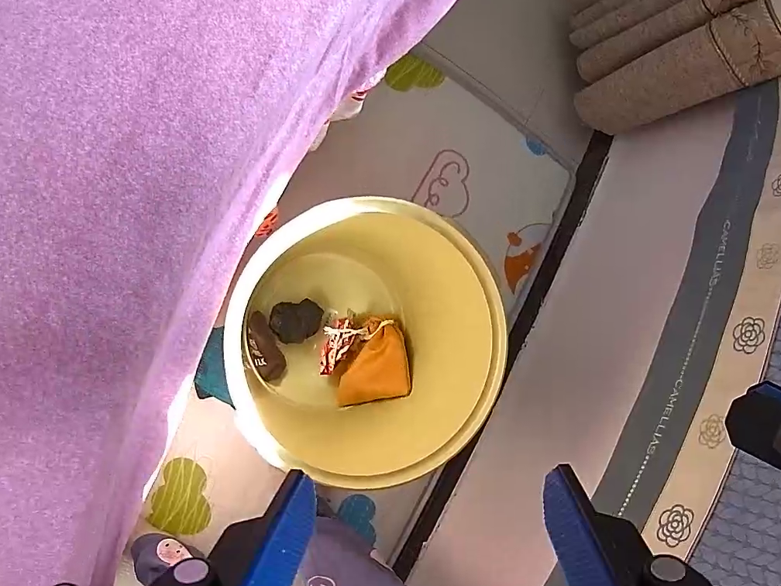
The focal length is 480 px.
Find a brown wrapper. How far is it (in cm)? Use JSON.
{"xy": [266, 354], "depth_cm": 64.0}
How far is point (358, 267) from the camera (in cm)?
68.7
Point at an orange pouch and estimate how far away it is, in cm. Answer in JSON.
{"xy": [375, 370], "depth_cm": 65.5}
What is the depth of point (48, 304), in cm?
13.7
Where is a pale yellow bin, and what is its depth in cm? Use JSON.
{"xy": [435, 263], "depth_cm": 54.3}
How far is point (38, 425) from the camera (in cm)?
14.4
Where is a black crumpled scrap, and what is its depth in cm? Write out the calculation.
Pixel: (295, 322)
Edges: (271, 325), (323, 318)
Size in pixels = √((323 − 271)² + (325 − 318)²) = 52 px
Real size ≈ 7.4 cm
Distance = focal length × real size ÷ size in pixels = 480 × 7.4 ÷ 52 = 68.3 cm
